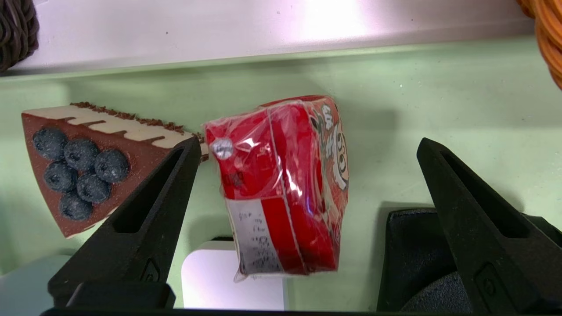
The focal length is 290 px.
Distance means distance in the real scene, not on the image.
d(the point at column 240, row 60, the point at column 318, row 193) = 0.098 m
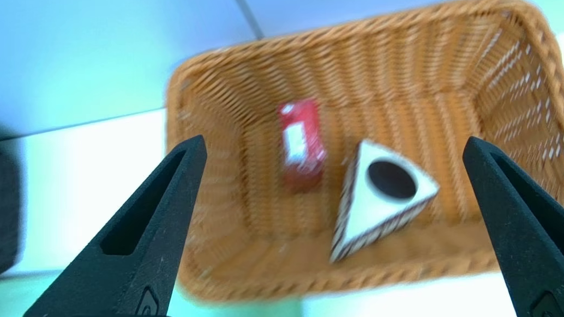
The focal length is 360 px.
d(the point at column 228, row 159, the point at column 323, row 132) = 0.094 m
